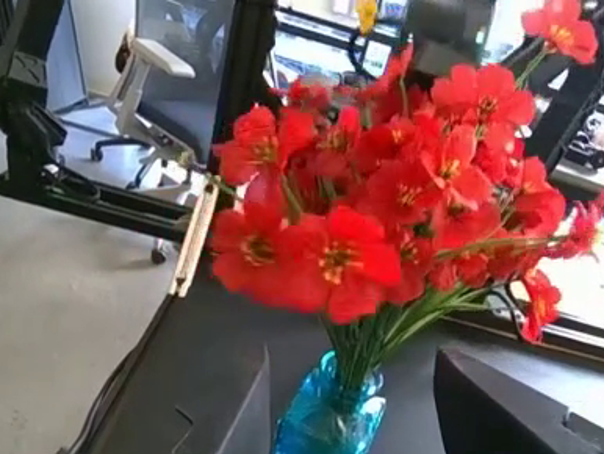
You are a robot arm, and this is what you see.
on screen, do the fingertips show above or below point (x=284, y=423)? In the camera image, the fingertips are above point (x=284, y=423).
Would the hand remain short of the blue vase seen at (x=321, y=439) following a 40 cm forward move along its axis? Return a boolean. false
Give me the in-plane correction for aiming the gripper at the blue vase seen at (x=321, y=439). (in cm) 1.2 cm left and 16.8 cm down should do it.
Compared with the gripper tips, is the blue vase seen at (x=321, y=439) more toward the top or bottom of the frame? The blue vase seen at (x=321, y=439) is closer to the bottom edge than the gripper tips.
